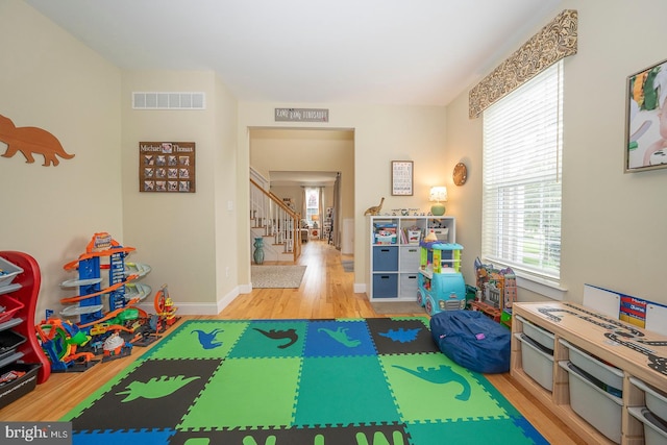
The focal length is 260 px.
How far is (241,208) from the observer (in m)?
3.76

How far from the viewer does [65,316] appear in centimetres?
226

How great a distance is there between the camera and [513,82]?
2.34 m

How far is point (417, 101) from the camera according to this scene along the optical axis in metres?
3.63

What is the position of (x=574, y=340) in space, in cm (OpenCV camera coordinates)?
(128, 62, 136)

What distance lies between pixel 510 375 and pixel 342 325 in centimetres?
144

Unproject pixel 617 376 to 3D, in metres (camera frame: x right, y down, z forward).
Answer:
(1.30, 0.70, 1.17)

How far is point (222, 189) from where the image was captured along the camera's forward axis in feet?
10.5

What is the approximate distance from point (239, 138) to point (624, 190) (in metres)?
3.92

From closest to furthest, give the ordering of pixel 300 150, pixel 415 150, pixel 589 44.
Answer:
pixel 589 44
pixel 415 150
pixel 300 150

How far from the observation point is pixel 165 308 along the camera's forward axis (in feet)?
8.75

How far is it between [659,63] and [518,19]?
3.68ft

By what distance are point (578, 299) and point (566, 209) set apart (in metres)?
0.65

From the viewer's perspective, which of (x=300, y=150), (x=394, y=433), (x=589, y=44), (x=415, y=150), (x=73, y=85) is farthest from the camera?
(x=300, y=150)

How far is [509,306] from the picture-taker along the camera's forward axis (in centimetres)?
231

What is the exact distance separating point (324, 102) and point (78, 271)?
3323 mm

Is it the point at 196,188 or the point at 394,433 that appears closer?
the point at 394,433

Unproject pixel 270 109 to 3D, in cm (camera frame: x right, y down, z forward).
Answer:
(-90, -160, 366)

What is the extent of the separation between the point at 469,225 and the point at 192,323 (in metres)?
3.38

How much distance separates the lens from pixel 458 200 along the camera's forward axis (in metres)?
3.45

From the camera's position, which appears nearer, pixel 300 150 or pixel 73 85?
pixel 73 85

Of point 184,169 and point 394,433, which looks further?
point 184,169

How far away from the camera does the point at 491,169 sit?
9.25 feet
